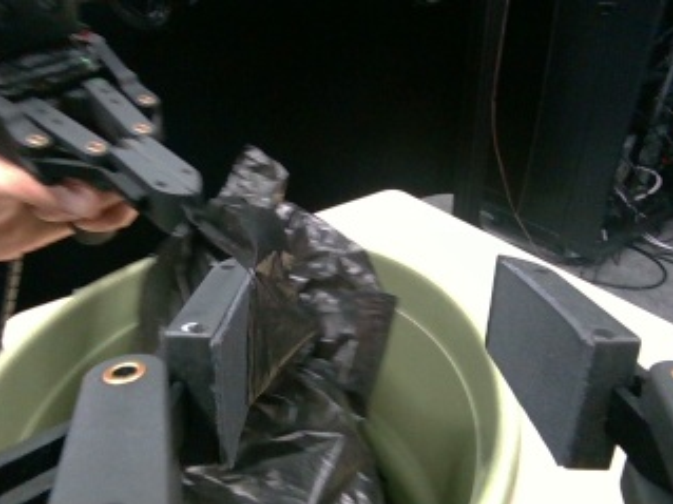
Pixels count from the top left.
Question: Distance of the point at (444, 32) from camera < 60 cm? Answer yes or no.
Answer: no

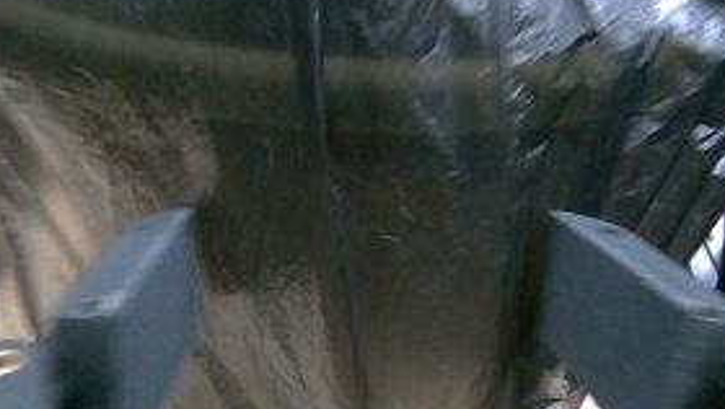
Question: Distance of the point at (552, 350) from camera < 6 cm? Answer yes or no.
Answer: no

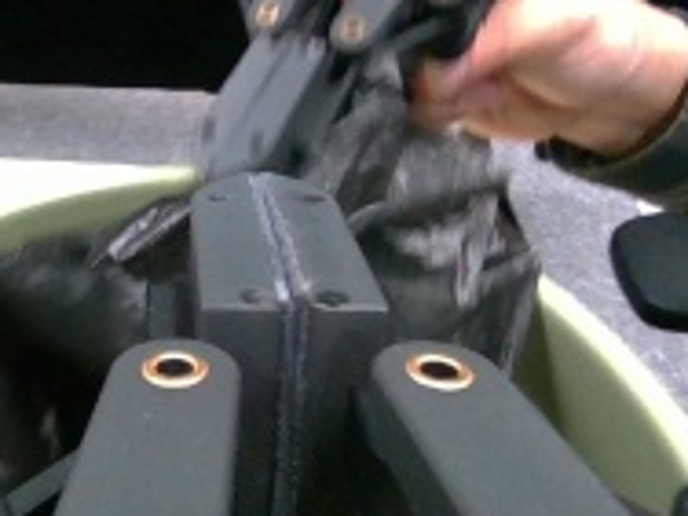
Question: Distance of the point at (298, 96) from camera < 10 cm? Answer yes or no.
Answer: no

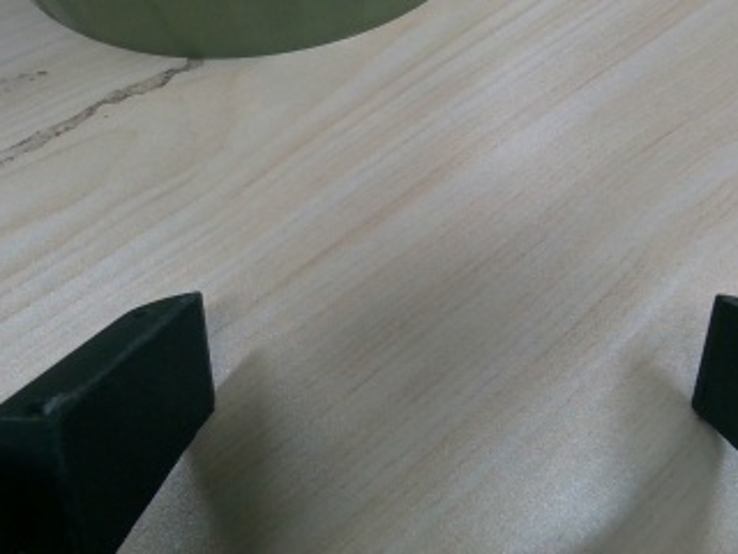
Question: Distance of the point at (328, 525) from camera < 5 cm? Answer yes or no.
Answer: no

